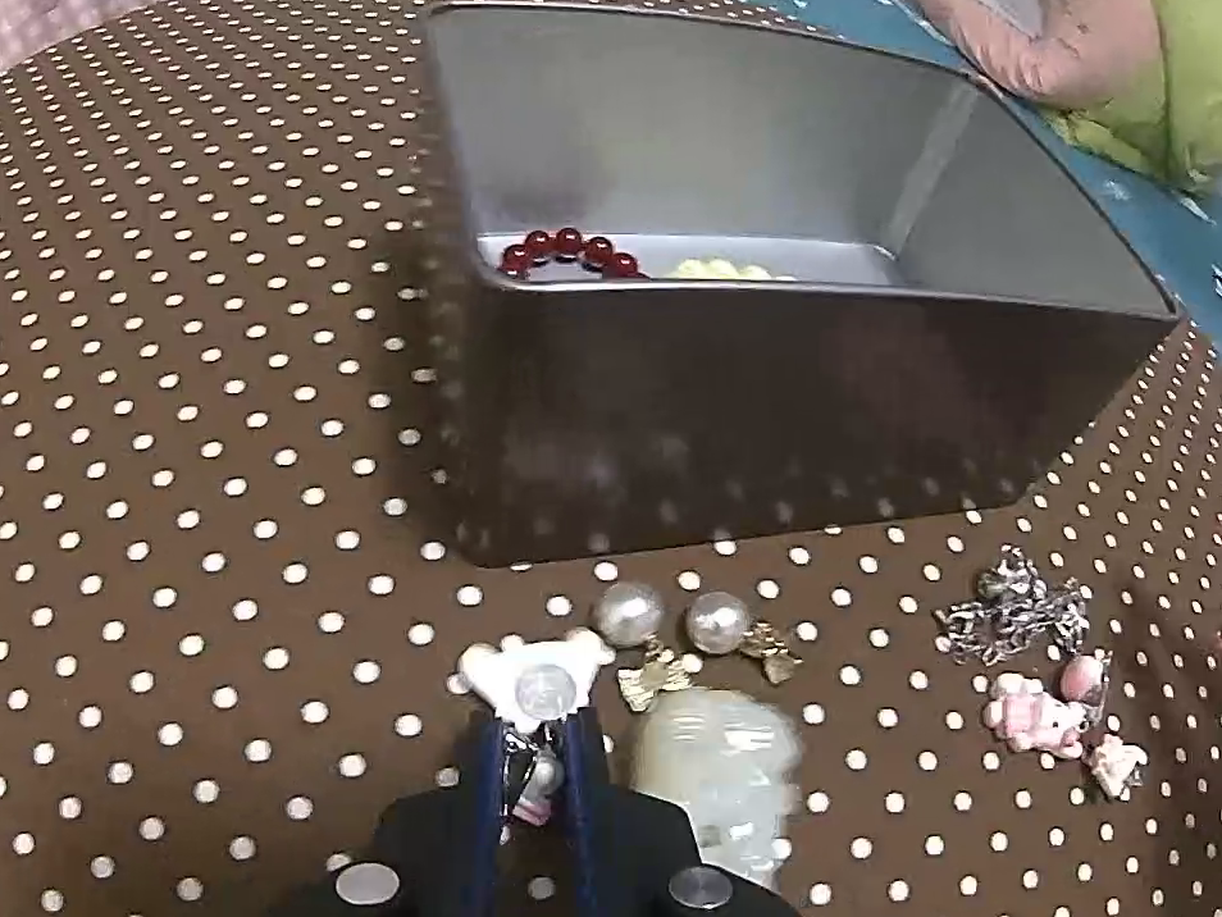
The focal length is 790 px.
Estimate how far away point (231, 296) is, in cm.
17.9
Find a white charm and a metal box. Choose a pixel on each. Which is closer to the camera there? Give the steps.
White charm: at (532, 685), depth ~ 13.4 cm
Metal box: at (952, 310), depth ~ 10.5 cm
Comparison: 10.5 < 13.4
Closer: metal box
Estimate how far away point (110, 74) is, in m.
0.235
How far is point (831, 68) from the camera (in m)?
0.160
